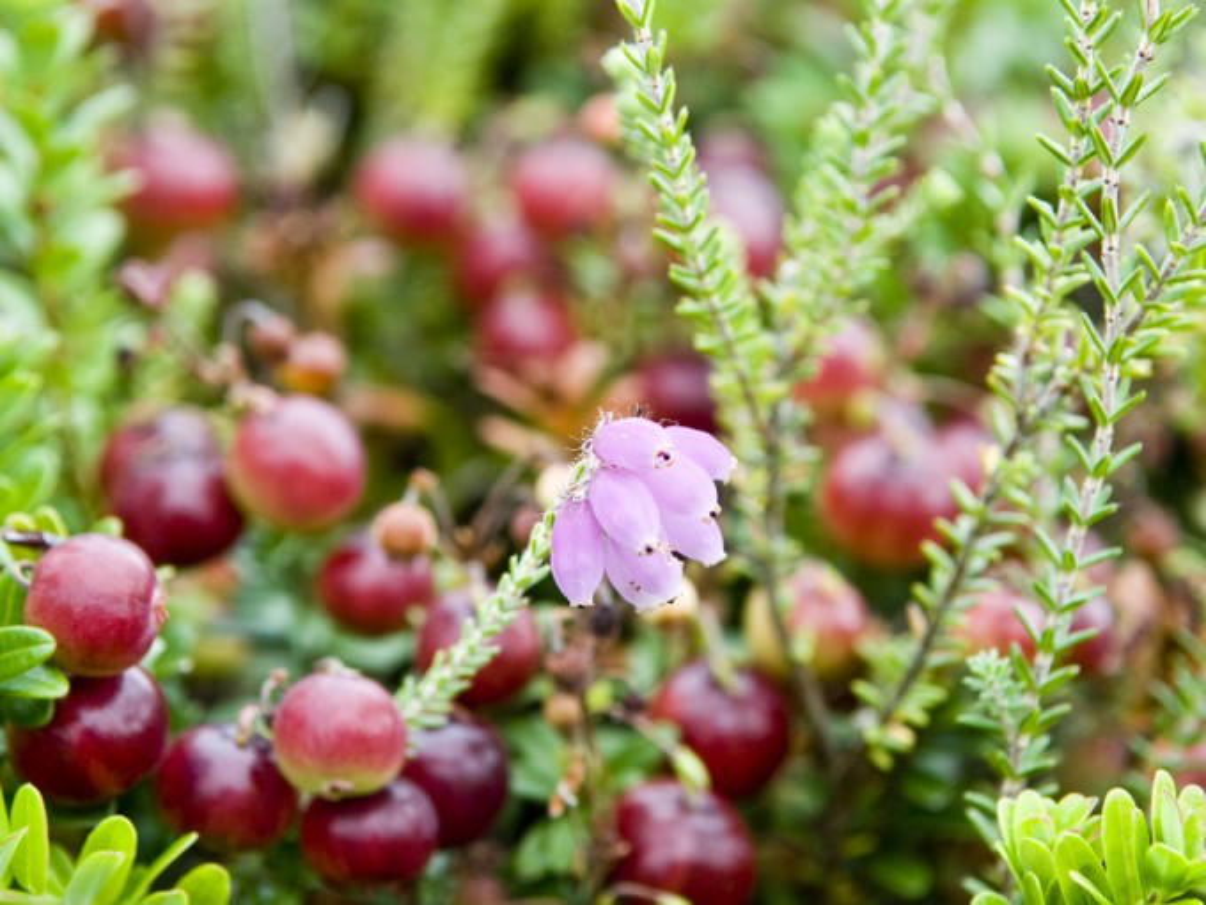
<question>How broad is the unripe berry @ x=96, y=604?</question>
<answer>around 1.1 centimetres</answer>
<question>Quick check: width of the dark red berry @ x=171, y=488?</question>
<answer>around 1.2 centimetres</answer>
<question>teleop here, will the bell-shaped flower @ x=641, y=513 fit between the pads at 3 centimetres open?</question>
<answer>yes</answer>
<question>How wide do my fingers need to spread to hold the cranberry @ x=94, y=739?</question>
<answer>around 1.3 centimetres</answer>
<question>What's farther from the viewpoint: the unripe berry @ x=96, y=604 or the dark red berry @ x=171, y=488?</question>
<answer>the dark red berry</answer>
